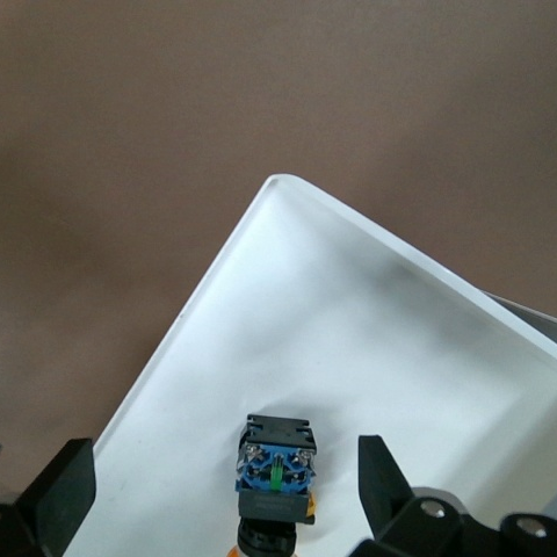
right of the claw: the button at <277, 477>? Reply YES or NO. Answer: YES
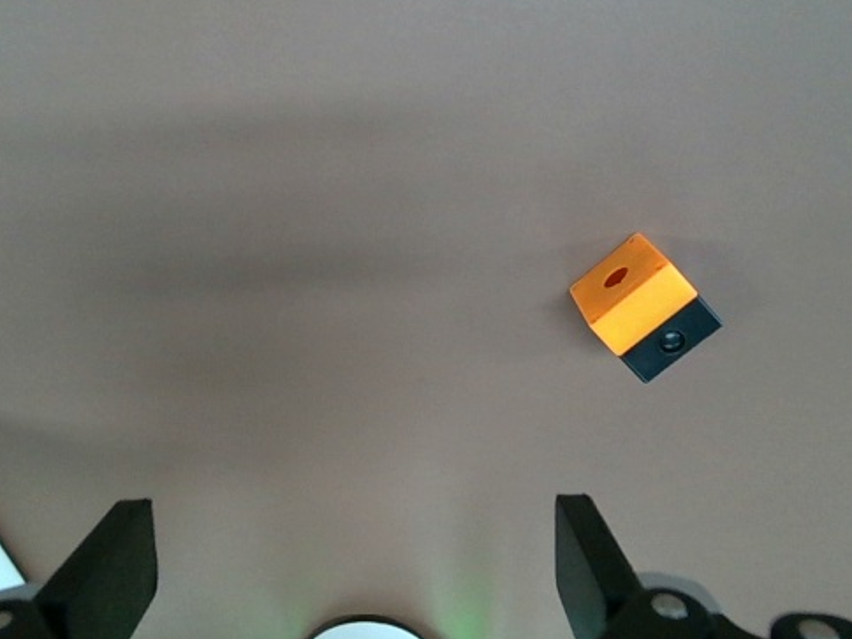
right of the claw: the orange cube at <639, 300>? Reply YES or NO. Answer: YES
